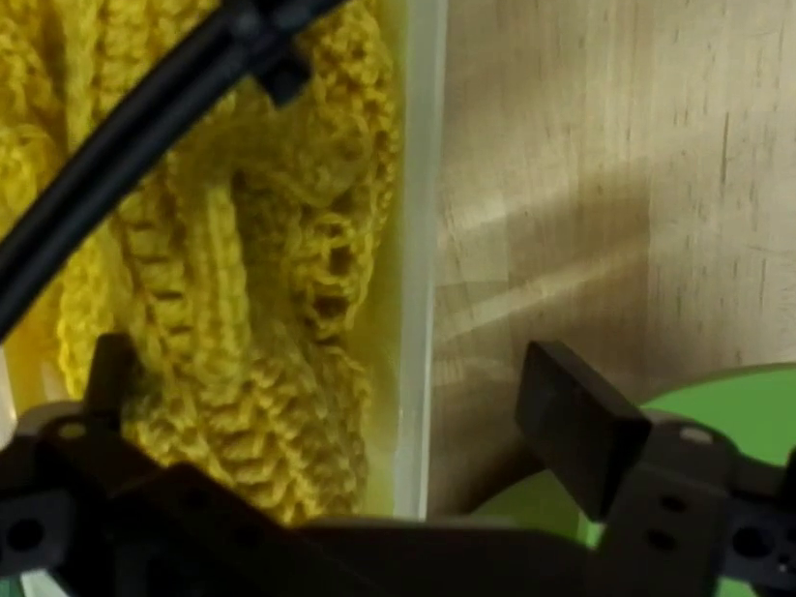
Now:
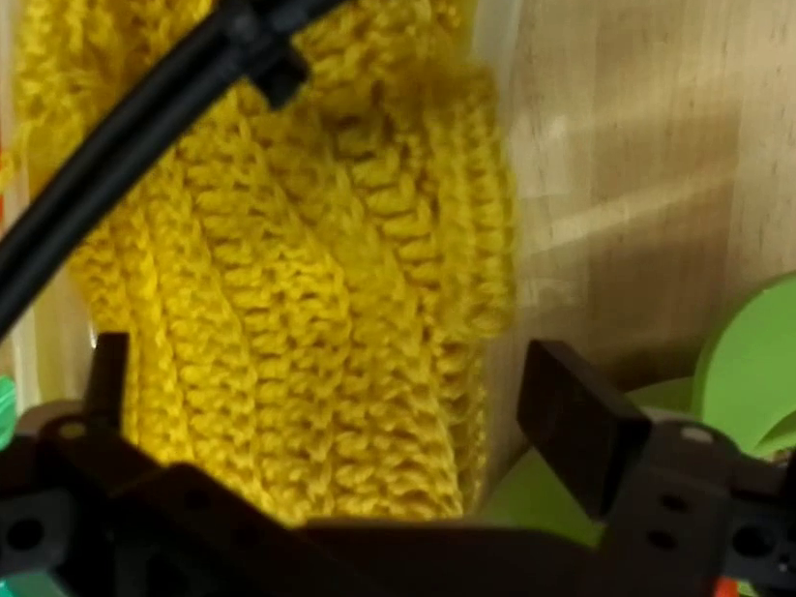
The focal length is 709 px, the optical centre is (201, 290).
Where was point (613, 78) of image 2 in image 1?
[521, 170]
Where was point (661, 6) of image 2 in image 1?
[562, 101]
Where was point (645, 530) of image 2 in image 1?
on the gripper
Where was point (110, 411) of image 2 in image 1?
on the gripper
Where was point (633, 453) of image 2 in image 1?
on the gripper
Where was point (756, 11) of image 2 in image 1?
[657, 99]
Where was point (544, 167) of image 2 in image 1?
[460, 256]
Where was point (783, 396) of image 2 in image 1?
hidden
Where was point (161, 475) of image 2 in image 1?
on the gripper
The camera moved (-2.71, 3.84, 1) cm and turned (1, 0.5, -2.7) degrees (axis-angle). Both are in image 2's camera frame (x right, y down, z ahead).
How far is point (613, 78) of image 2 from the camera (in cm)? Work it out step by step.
Same point in image 1: (521, 170)
Lens distortion: small
Corrected for the turn = (521, 170) rotated by (-1, -0.5, 2.7) degrees = (518, 198)
Disparity in y = 198 - 78 = 120 px
Pixels from centre = 198 - 290 = -92 px
Depth = (focal length * move down - pixels from centre * move ahead) / disparity = (709 * 3.84 - (-92) * 1) / 120 = (2722.56 - (-92)) / 120 = 2814.56 / 120 = 23.5 cm
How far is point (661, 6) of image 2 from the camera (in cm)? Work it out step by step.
Same point in image 1: (562, 101)
Lens distortion: small
Corrected for the turn = (562, 101) rotated by (-1, -0.5, 2.7) degrees = (561, 132)
Disparity in y = 132 - 6 = 126 px
Pixels from centre = 132 - 290 = -158 px
Depth = (focal length * move down - pixels from centre * move ahead) / disparity = (709 * 3.84 - (-158) * 1) / 126 = (2722.56 - (-158)) / 126 = 2880.56 / 126 = 22.9 cm
